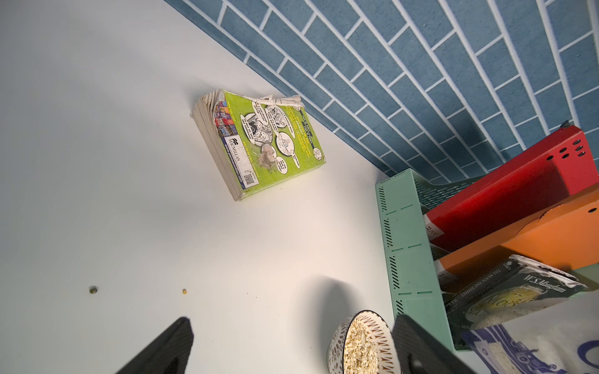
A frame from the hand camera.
On the wrist camera, does the arm need to shift up or down to be pointed dead at the green book at pixel (262,142)? Answer: up
Along the approach direction, how far must the gripper still advance to reach the green book at pixel (262,142), in inches? No need to be exact. Answer: 9
